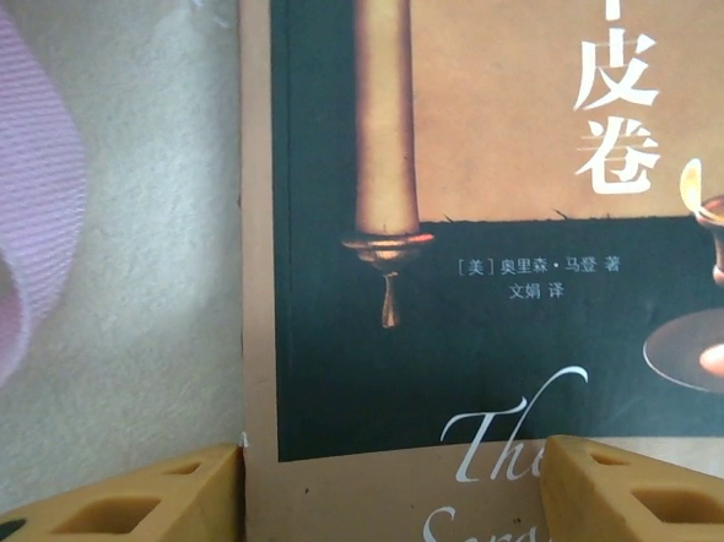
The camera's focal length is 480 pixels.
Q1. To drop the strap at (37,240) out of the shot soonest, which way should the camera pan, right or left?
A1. right

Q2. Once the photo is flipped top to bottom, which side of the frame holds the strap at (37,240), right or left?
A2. left

